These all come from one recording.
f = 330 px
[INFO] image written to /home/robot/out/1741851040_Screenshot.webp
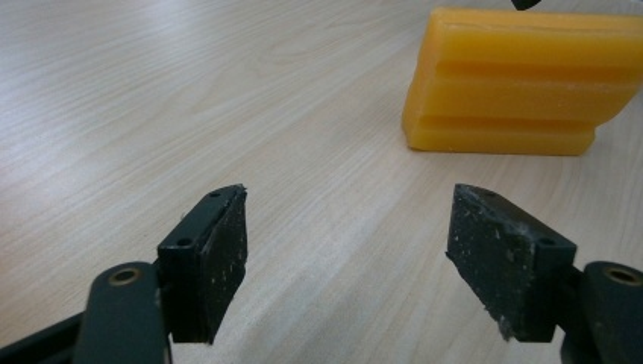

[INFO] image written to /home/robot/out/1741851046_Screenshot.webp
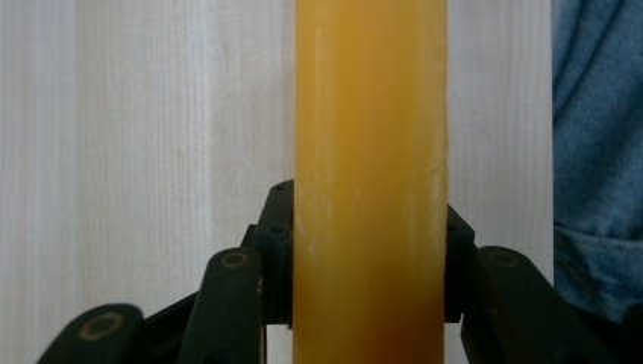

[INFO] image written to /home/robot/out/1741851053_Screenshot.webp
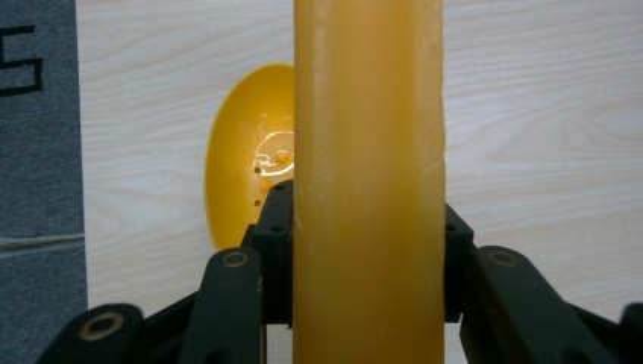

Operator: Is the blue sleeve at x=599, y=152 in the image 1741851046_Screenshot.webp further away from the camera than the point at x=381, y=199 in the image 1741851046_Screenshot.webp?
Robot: Yes
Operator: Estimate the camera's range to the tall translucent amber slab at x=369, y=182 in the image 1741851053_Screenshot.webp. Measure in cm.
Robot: Somewhere near 6.5 cm.
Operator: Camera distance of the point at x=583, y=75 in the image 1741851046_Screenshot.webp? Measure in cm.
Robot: Depth: 19.2 cm.
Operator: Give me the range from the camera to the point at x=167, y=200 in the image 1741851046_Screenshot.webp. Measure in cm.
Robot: The camera is 13.2 cm from the point at x=167, y=200 in the image 1741851046_Screenshot.webp.
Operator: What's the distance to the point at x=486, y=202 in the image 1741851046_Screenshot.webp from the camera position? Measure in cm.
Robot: I'd say 13.7 cm.
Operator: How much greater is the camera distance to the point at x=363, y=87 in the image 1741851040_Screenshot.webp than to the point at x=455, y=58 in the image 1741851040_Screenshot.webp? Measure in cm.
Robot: Just about 9.2 cm.
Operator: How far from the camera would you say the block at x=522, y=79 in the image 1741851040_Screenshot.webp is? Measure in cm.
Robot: Maybe 15.8 cm.
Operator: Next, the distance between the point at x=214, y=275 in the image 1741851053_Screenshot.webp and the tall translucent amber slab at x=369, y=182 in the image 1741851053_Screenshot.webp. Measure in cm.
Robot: I'd say 3.7 cm.
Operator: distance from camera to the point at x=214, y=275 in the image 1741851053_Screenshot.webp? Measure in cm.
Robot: The point at x=214, y=275 in the image 1741851053_Screenshot.webp sits about 6.8 cm away.
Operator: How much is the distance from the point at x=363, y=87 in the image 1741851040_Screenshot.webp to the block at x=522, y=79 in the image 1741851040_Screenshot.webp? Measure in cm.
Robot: 10.9 cm or so.
